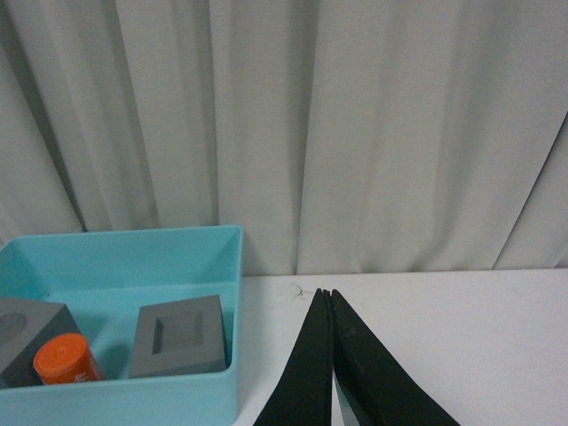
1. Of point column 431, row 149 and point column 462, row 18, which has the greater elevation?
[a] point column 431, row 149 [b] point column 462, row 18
b
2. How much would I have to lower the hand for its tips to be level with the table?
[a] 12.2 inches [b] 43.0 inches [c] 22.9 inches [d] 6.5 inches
a
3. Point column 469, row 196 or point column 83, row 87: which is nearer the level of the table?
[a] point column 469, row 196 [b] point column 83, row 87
a
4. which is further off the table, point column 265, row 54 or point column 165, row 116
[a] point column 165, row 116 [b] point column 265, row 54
b
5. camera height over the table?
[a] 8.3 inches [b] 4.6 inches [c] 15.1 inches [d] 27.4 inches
c
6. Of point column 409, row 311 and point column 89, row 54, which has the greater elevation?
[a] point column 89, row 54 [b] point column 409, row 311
a
